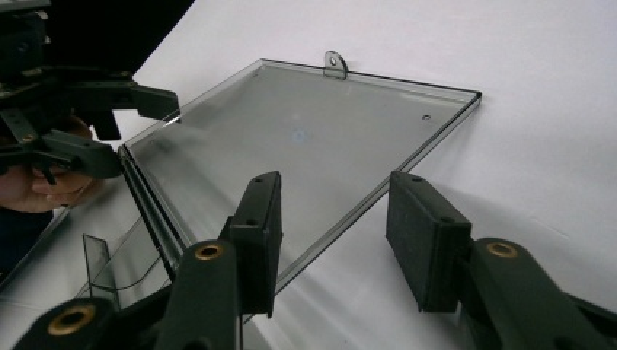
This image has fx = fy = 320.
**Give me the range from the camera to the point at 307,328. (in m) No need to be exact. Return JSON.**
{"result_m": 0.12}

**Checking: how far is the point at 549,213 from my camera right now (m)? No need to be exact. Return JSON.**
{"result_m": 0.10}

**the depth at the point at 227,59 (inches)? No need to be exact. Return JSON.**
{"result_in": 12}

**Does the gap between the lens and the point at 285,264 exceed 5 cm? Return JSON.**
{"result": true}

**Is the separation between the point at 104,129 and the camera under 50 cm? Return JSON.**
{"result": true}

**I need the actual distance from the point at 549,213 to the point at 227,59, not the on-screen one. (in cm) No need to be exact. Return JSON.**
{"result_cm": 29}

